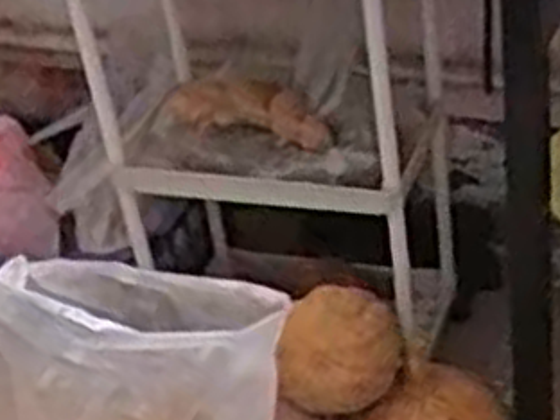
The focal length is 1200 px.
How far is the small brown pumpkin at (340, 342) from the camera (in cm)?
107.5
